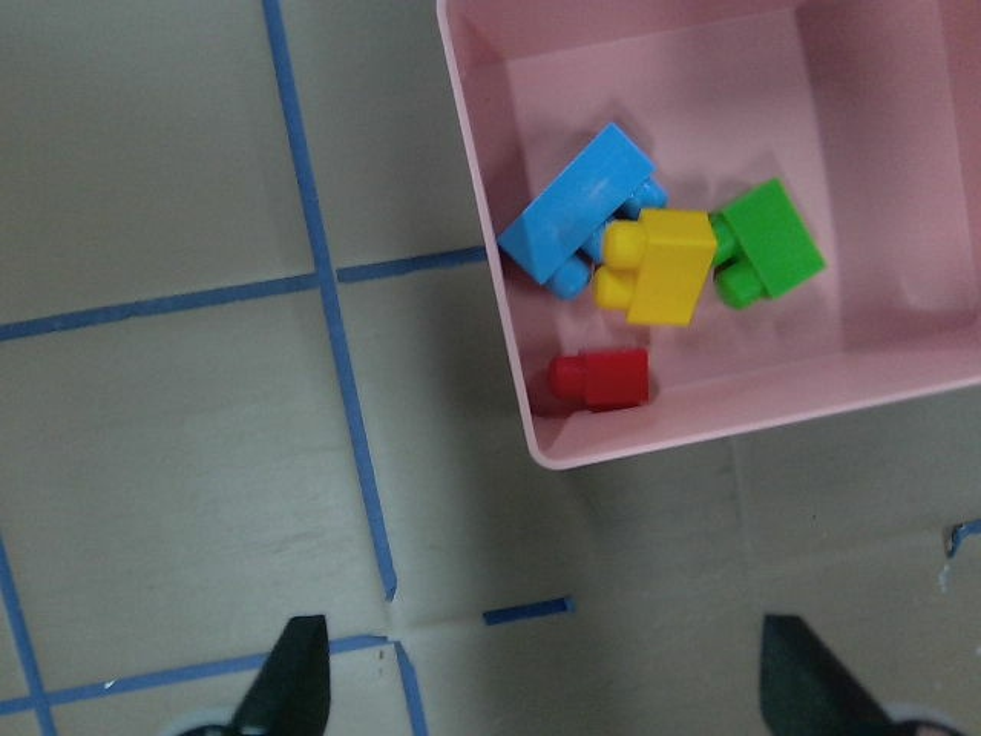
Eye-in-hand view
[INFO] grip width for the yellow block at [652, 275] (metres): 0.06
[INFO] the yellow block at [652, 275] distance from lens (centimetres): 41
